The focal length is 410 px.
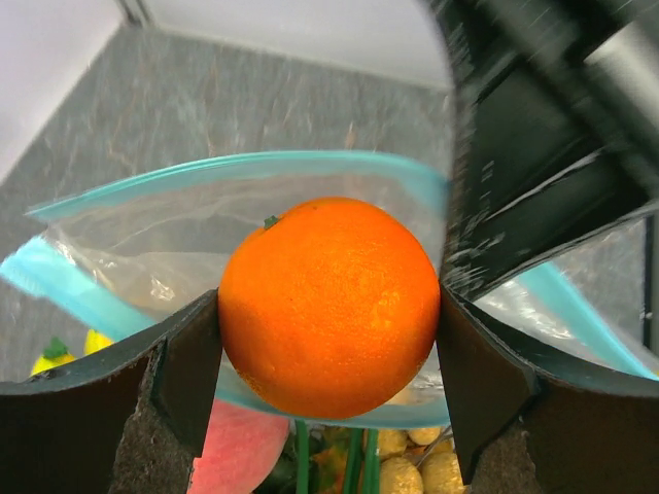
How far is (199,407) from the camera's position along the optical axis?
0.116 m

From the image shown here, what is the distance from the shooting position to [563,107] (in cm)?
11.6

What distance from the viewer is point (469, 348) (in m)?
0.111

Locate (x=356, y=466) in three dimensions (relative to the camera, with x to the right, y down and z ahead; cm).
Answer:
(1.2, 12.5, 23.0)

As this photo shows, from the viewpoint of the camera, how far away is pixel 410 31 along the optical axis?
0.498m

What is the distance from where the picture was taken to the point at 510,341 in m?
0.094

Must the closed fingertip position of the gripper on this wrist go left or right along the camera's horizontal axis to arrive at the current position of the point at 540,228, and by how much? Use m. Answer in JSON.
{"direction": "right", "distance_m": 0.072}

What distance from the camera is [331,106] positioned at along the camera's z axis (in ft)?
1.631

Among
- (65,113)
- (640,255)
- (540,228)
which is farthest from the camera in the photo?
(65,113)

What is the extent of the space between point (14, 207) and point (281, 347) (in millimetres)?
491

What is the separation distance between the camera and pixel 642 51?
9.4cm

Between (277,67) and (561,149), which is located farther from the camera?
(277,67)

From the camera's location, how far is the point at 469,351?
0.111 meters

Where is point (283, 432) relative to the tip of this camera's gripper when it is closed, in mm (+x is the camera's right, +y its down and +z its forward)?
(-28, 88, 83)

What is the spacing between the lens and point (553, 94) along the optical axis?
0.374 ft

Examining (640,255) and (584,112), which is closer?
(584,112)

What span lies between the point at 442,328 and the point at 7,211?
20.36 inches

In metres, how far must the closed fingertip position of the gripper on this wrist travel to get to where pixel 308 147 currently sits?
0.352

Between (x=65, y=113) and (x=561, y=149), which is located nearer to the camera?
(x=561, y=149)

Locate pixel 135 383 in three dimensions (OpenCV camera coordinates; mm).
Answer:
(-40, 27, 80)

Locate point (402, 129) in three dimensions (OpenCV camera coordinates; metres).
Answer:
(0.079, -0.142, 0.480)

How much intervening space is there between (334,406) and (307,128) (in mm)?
417

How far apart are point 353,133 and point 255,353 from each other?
0.402m

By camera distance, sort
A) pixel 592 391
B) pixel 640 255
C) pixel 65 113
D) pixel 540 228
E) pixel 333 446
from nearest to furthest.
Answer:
pixel 592 391, pixel 540 228, pixel 333 446, pixel 640 255, pixel 65 113

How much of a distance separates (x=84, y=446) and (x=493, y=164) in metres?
0.129

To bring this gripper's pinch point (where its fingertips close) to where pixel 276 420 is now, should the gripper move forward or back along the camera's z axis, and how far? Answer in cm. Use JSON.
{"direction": "forward", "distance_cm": 7.9}
